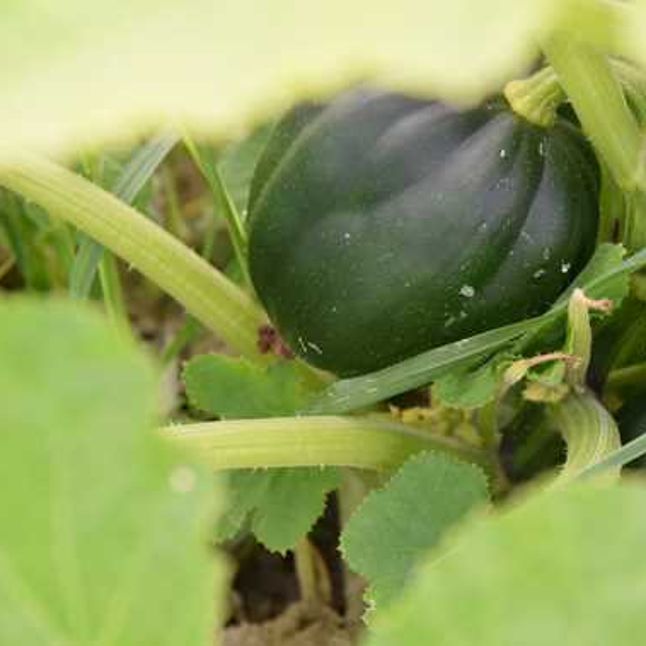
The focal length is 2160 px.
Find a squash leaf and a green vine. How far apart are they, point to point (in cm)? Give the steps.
Squash leaf: at (409, 520), depth ≈ 78.9 cm
Green vine: at (312, 444), depth ≈ 83.1 cm
Gap across the image ≈ 4.7 cm
Depth gap = 83.1 − 78.9 = 4.2 cm
Straight-line distance = √(gap across the image² + depth gap²) = √(4.7² + 4.2²) = 6.3 cm
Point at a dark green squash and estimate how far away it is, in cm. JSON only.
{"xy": [413, 224], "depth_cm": 82.0}
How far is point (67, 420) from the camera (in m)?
0.52
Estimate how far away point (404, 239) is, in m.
0.82
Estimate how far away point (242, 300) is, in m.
0.94
